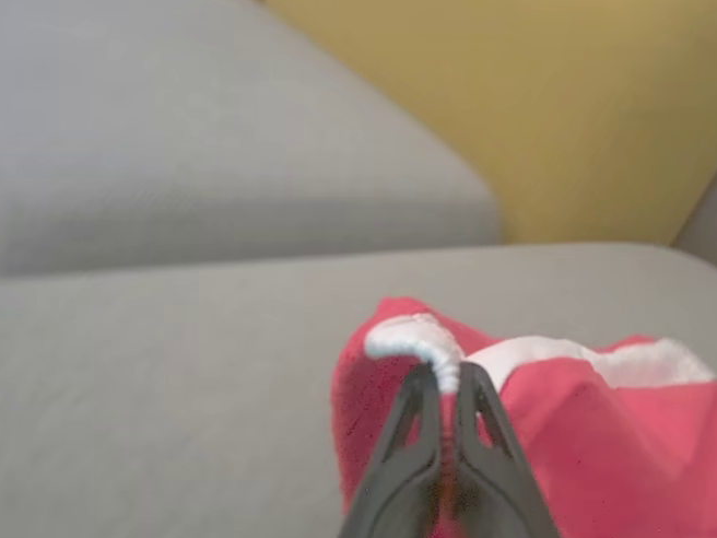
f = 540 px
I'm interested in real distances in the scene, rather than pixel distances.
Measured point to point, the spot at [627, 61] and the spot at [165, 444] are 25.3 inches apart.
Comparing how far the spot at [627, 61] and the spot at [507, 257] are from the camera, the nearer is the spot at [507, 257].
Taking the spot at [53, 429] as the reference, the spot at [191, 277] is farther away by 4.4 inches.
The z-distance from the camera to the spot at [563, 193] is 27.5 inches.
